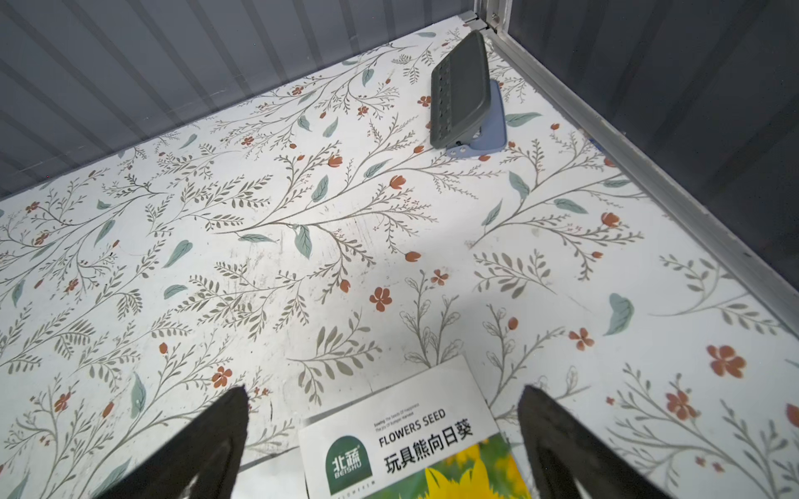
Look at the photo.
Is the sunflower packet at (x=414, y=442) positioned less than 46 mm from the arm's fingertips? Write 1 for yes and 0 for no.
0
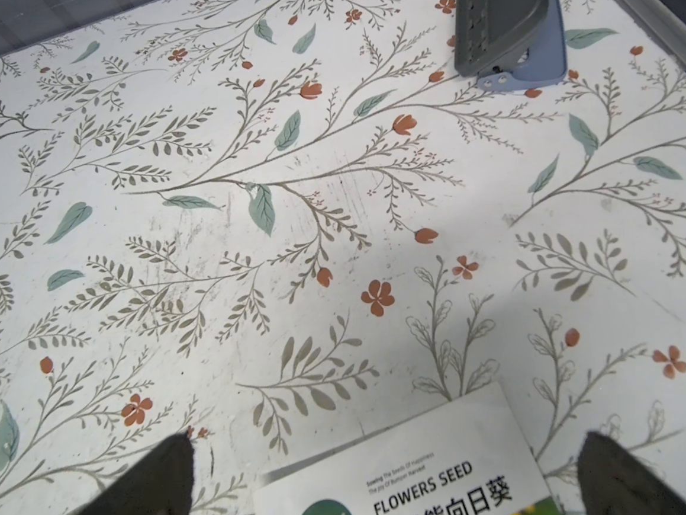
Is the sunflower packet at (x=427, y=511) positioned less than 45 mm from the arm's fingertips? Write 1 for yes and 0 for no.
0
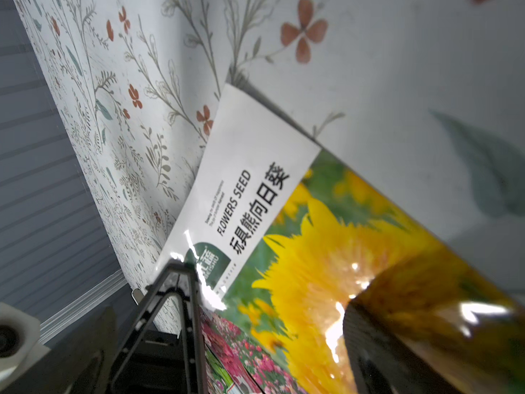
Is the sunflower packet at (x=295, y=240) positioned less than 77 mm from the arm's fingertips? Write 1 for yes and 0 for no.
1
